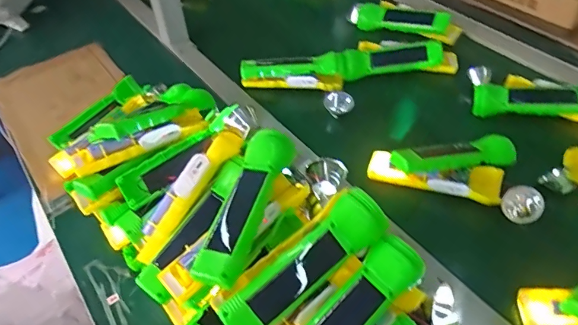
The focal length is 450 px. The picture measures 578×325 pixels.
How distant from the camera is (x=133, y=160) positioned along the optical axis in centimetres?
52.5

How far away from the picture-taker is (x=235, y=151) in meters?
0.473

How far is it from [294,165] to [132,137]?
19.3 centimetres

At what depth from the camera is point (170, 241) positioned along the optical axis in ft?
1.479

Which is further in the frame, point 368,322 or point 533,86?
point 533,86

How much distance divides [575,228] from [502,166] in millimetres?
109

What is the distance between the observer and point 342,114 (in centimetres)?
69.1

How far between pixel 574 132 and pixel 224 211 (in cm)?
53.4

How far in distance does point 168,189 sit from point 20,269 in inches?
17.88

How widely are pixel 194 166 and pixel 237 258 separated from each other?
0.400ft

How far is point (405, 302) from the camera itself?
1.301 feet

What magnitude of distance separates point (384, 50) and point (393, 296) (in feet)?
1.579

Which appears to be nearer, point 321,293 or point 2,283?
point 321,293

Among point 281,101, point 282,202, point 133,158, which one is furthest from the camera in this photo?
point 281,101

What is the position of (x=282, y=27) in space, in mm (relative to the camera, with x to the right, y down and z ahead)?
(-15, -322, 1064)

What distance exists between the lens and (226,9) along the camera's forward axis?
1021 millimetres

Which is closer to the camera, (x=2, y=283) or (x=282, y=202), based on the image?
(x=282, y=202)

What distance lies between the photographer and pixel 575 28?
2.464 feet

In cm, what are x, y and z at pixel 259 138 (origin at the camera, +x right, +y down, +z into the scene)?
(-3.0, -2.5, 45.4)

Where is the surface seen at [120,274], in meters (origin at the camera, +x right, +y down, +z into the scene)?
(-0.193, 0.129, 0.512)

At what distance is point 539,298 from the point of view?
45.3 cm

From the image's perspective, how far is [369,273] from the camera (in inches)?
15.24

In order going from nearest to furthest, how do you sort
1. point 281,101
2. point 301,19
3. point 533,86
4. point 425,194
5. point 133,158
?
point 133,158 < point 425,194 < point 533,86 < point 281,101 < point 301,19
